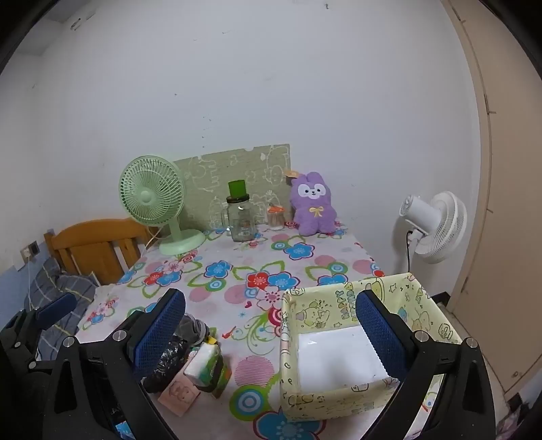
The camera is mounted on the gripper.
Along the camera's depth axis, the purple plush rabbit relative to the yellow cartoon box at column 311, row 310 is farther.
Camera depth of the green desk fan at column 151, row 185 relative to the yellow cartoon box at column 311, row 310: farther.
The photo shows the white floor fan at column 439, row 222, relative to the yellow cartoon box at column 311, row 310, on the right.
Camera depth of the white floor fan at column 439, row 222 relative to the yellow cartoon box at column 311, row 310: farther.
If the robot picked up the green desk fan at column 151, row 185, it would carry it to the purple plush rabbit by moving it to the right in the frame.
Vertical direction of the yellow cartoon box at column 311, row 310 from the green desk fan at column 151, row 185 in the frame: down
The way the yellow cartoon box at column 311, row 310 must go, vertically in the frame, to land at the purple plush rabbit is up.
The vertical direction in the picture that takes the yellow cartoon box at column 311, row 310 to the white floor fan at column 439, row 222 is up.
